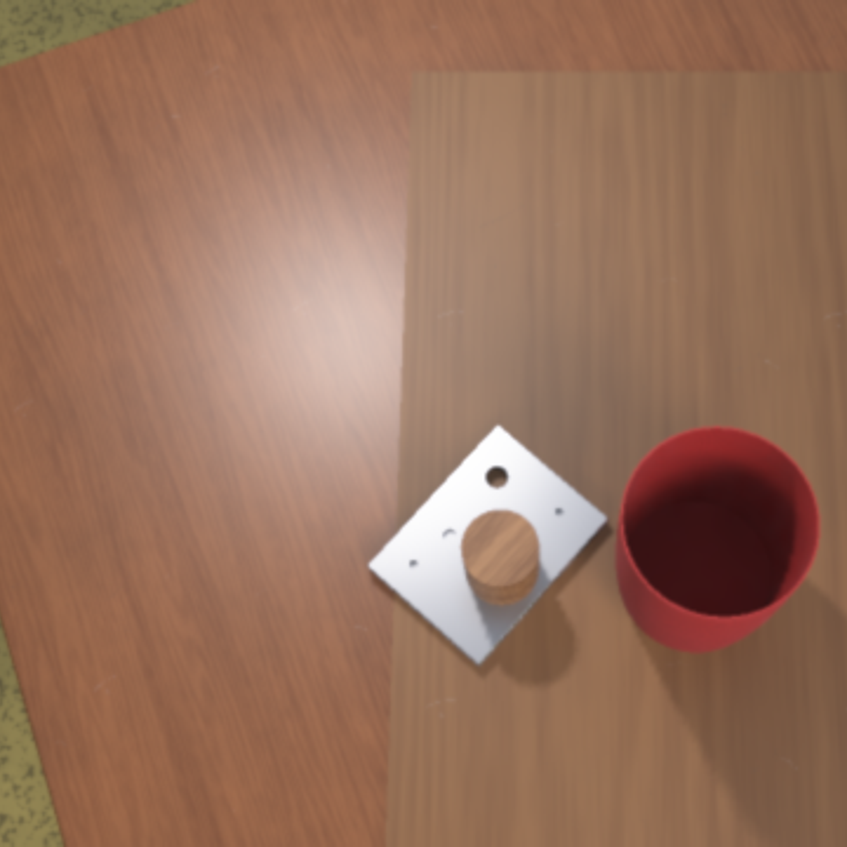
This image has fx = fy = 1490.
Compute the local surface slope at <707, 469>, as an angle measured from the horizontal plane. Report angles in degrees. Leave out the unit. 88
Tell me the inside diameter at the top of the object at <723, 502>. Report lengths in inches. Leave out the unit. 4
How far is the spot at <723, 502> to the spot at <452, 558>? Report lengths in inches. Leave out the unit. 6
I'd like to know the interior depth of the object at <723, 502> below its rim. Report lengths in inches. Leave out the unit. 5
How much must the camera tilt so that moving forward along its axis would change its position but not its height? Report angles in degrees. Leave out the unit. 71
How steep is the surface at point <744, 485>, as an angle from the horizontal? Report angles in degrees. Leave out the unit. 87
